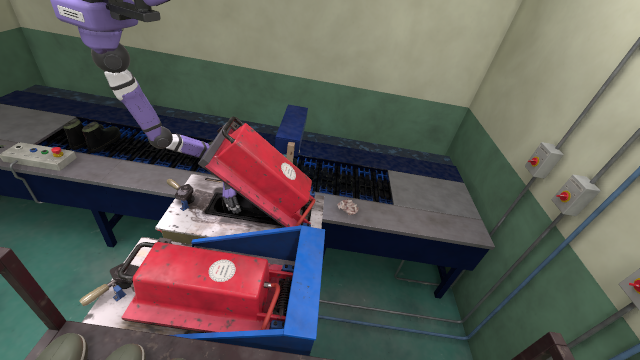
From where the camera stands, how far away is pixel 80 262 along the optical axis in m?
2.185

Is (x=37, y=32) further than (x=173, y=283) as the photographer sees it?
Yes

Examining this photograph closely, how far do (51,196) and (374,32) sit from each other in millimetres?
2604

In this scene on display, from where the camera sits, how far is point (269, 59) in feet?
8.556

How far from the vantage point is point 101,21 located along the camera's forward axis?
93.1 centimetres

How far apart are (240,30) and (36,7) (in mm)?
1705

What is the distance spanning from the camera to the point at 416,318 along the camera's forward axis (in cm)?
224.9

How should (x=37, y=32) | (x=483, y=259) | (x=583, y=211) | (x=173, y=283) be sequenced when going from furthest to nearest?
(x=37, y=32), (x=483, y=259), (x=583, y=211), (x=173, y=283)

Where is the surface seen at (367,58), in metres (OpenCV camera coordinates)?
(0.402, -1.028, 2.542)

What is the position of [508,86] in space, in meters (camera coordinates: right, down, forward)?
(1.381, -0.685, 2.201)

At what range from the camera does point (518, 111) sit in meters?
2.043

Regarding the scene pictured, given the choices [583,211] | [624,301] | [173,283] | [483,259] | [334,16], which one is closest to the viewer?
[173,283]

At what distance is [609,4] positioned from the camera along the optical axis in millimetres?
1493

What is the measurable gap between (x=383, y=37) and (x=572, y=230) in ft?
6.055

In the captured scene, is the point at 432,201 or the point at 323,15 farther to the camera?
the point at 323,15

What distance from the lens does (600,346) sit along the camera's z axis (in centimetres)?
126.3

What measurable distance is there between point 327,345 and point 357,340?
0.214 metres

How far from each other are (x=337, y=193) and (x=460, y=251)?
92.1cm

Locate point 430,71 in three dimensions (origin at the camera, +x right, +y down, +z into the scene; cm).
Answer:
(94.5, -92.8, 256.9)

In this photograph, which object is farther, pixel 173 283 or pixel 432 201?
pixel 432 201

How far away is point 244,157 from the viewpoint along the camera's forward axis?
127.8cm

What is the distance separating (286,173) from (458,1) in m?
1.958

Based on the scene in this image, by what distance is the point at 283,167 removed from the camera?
4.590 feet
